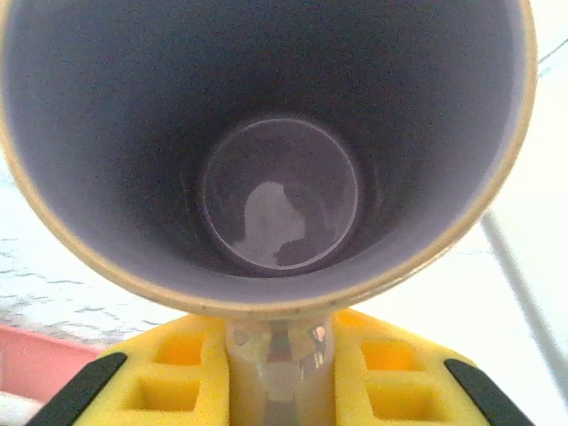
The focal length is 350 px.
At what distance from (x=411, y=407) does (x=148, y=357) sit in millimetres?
46

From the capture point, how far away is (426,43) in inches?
3.11

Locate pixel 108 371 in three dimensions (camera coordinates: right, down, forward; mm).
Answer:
(-30, 27, 59)

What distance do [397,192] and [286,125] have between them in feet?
0.20

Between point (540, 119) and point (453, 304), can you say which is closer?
point (453, 304)

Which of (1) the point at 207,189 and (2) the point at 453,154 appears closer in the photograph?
(2) the point at 453,154

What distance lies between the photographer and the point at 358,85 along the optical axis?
11.2 centimetres

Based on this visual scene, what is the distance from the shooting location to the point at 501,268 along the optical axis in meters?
0.57

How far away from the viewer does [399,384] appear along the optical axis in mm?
56

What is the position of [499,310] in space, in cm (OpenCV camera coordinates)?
(32.9, 15.0, 52.4)

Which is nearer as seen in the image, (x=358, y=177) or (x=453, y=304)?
(x=358, y=177)

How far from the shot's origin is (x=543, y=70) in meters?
0.56

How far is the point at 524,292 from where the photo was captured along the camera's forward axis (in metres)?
0.58

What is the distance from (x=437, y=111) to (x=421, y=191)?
19mm

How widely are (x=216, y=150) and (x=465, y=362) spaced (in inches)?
4.48

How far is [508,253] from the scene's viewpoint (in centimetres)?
61.2

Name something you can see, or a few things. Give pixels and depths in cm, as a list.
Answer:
- pearly pink ceramic mug (280,192): 14.6 cm

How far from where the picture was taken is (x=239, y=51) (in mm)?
107
